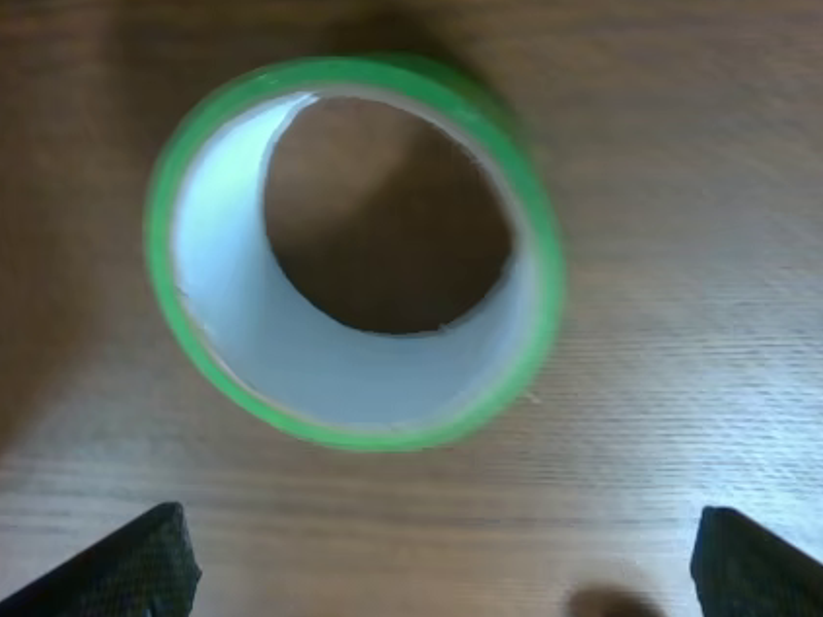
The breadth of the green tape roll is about 9 cm.
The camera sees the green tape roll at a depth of 17 cm.
